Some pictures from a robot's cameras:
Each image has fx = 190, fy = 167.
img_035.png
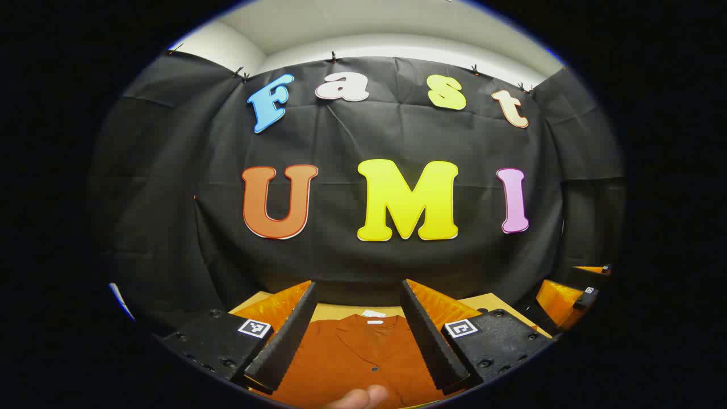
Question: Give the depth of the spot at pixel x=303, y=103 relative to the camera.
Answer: 581 mm.

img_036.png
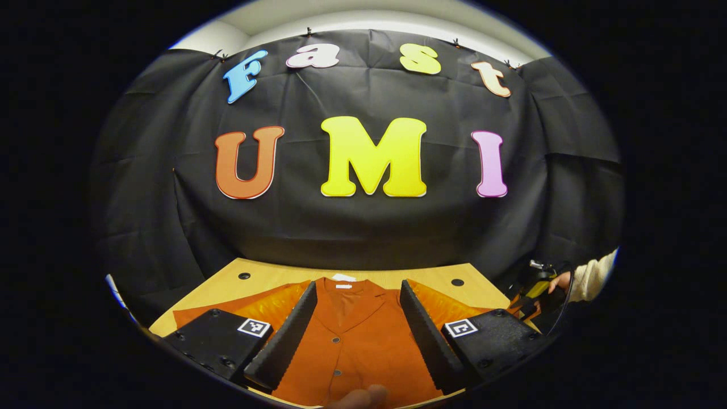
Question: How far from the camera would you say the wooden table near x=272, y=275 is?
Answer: 604 mm.

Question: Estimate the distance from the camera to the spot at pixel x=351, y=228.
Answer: 584 mm.

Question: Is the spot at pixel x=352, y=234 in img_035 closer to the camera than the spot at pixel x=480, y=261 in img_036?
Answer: Yes.

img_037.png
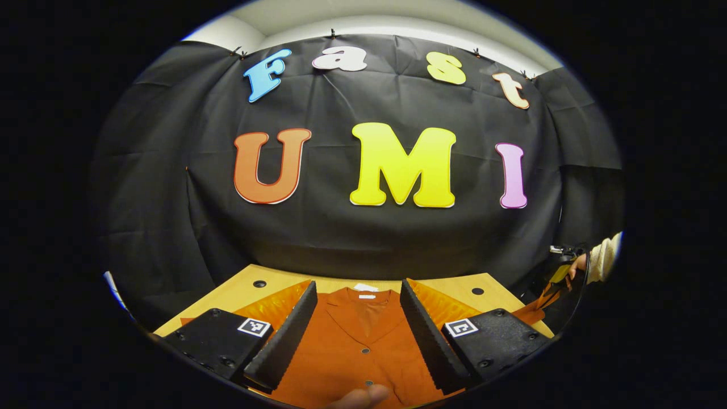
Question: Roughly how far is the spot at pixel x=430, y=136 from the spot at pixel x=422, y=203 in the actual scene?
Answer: 242 mm.

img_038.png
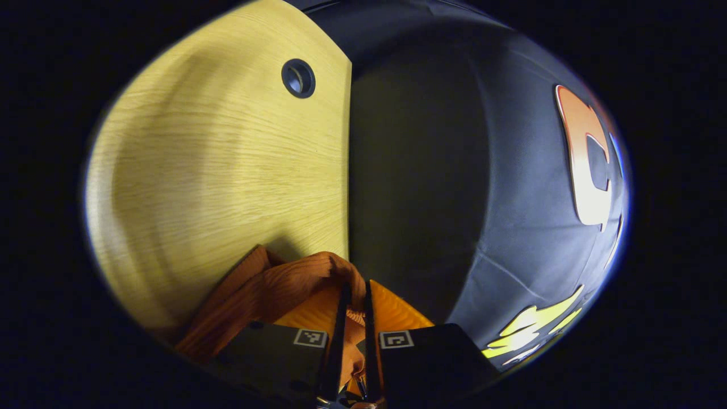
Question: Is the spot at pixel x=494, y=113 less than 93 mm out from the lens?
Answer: No.

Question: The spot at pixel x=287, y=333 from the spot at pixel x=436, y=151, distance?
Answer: 211 mm.

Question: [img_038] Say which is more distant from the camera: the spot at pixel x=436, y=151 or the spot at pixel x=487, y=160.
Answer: The spot at pixel x=436, y=151.

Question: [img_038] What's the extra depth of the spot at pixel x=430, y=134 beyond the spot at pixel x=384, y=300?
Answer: 70 mm.

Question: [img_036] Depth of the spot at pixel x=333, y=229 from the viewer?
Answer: 586 mm.

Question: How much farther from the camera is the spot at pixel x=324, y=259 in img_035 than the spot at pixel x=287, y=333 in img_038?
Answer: 511 mm.

